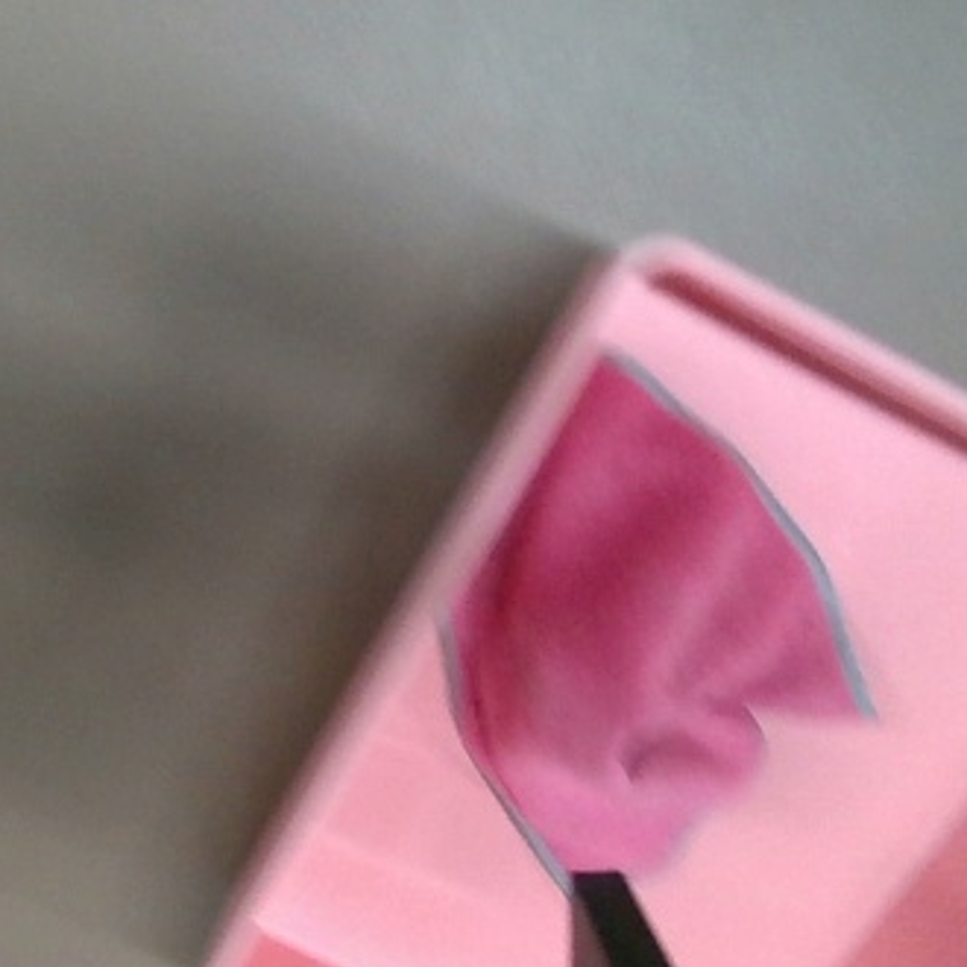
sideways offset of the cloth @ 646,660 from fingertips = right by 0.113 m
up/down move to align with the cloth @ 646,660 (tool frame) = down by 0.023 m
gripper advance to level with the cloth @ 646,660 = 0.212 m
